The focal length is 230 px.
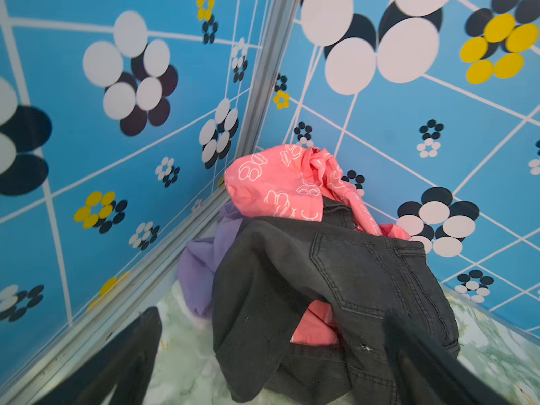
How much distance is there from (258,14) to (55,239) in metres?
0.400

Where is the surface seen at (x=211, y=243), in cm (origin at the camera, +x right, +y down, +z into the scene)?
(-10.0, 6.5, 39.3)

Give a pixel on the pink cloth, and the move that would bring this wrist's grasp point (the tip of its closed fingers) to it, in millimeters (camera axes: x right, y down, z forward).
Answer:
[276,182], offset (13, -79, 290)

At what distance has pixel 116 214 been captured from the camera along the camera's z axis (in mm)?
295

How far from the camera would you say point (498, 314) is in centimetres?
57.3

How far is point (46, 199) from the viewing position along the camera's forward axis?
0.666 ft

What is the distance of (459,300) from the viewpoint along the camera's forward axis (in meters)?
0.540

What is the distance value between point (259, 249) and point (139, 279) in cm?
23.3

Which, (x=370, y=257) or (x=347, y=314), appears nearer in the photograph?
(x=347, y=314)

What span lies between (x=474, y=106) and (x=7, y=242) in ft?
2.086

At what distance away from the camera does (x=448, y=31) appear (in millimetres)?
350

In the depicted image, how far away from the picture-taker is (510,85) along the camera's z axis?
35.8cm

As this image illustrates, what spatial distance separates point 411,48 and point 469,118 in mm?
156

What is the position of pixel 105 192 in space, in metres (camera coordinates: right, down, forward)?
(-0.193, -0.011, 0.261)

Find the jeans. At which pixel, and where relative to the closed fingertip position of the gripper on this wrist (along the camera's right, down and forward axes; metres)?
[336,273], offset (0.085, 0.036, 0.192)

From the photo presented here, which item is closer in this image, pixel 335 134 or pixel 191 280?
pixel 191 280

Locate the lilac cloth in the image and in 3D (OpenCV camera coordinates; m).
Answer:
(203,259), at (-0.109, 0.085, 0.371)

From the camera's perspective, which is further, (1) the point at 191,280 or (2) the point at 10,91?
(1) the point at 191,280

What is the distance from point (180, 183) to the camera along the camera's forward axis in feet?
1.322

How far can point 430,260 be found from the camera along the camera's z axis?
57.2 centimetres

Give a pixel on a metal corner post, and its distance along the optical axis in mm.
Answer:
(262,88), 468 mm
